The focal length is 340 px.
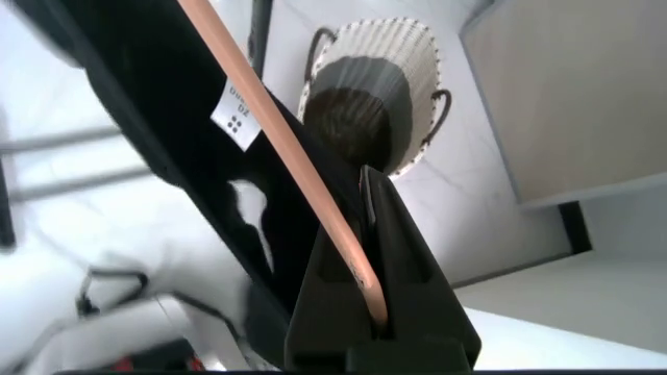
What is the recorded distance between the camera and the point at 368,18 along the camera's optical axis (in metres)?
1.325

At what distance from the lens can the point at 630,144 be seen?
39.39 inches

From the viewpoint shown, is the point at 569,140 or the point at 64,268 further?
the point at 569,140

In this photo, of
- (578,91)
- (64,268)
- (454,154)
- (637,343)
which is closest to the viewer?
(637,343)

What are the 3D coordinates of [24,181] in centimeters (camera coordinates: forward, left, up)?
(94.0, 85.7, 1.9)

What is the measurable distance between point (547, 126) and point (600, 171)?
229mm

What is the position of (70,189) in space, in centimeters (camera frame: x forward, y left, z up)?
(96.7, 74.8, -0.2)

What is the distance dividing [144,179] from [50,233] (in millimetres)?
280

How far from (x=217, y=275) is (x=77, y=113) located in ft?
2.110

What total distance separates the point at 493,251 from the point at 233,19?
1280 millimetres

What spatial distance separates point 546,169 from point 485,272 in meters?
0.445

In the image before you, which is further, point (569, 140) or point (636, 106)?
point (569, 140)

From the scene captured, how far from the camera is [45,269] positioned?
92.1 cm

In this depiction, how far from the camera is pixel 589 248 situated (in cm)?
131.2

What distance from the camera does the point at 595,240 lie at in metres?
1.284

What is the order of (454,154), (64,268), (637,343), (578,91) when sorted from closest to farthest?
(637,343) < (64,268) < (578,91) < (454,154)

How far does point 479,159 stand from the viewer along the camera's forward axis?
4.428 ft

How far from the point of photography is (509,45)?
127.4 cm

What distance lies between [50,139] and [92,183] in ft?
0.574

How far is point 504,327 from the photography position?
782 mm

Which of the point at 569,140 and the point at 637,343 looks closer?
the point at 637,343

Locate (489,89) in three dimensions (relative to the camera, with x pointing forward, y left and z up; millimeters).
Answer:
(1378, -654, 408)

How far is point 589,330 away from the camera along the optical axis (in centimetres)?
60.4
